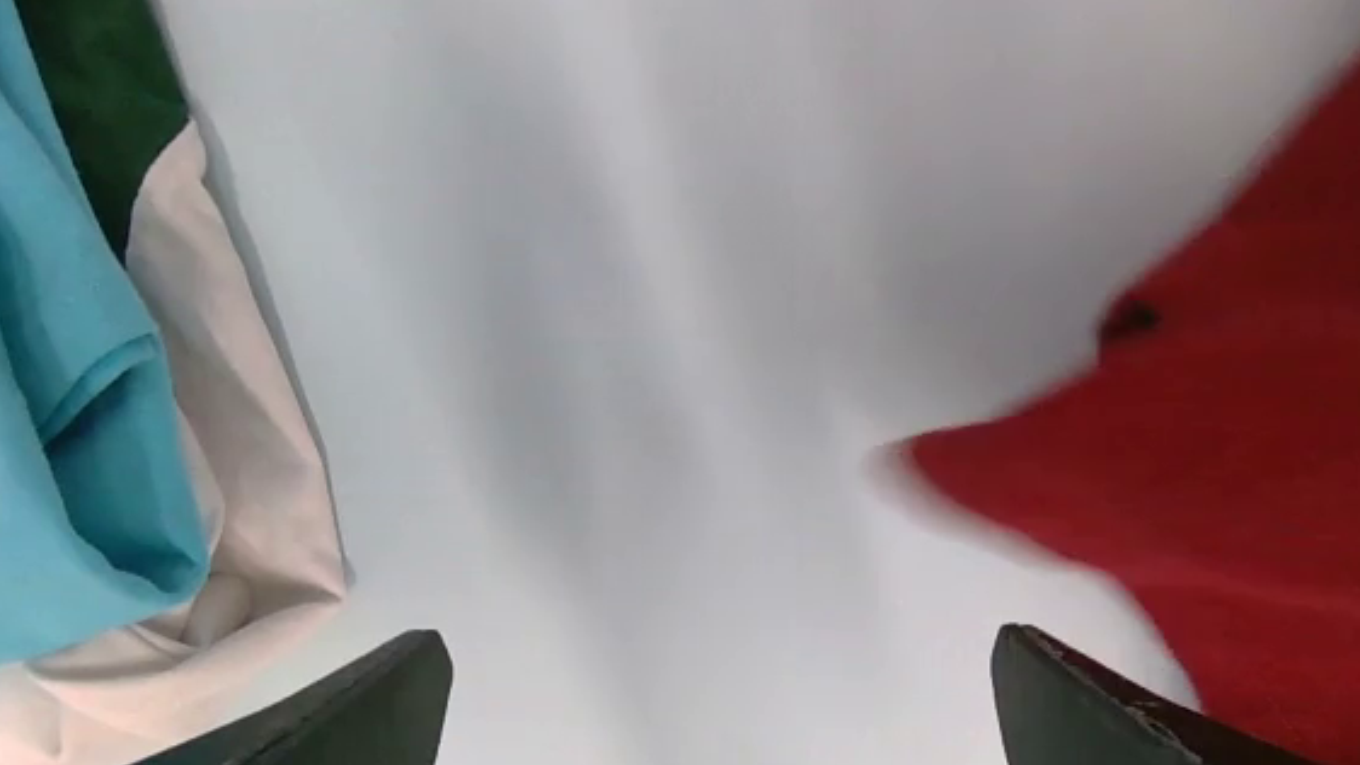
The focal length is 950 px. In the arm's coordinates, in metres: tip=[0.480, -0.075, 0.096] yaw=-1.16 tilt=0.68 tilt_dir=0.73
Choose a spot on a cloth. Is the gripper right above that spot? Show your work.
Cloth: pixel (1269, 458)
Going straight down, the gripper lands at: (806, 521)
Offset right in the picture ~ 0.095 m
Offset up in the picture ~ 0.020 m
Picture right, in the arm's axes = (cos(yaw), sin(yaw)) = (cos(-1.16), sin(-1.16)) = (0.399, -0.917)
Picture up, in the arm's axes = (-sin(yaw), cos(yaw)) = (0.917, 0.399)
Move = offset right * picture right + offset up * picture up = 0.095 * (0.399, -0.917) + 0.020 * (0.917, 0.399) = (0.056, -0.079) m
New position = tip + move = (0.480, -0.075) + (0.056, -0.079) = (0.536, -0.154) m
Distance to move = sqrt(0.056**2 + (-0.079)**2) = 0.097 m
Lined up (within 0.02 m)? 0.097 >= 0.02, so no
